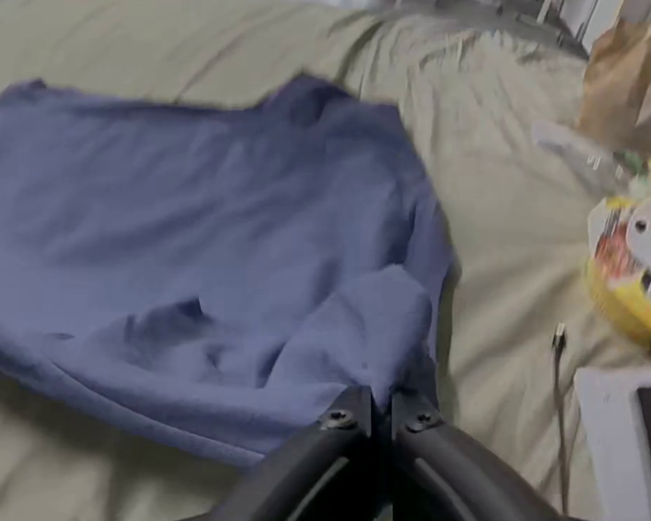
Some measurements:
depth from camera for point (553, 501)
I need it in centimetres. 23.2 cm.
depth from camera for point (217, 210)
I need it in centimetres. 39.0 cm.
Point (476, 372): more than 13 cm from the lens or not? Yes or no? Yes.
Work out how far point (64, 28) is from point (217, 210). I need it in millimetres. 714 mm.
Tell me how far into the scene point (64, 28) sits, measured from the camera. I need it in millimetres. 679 mm.
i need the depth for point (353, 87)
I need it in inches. 22.8 in.
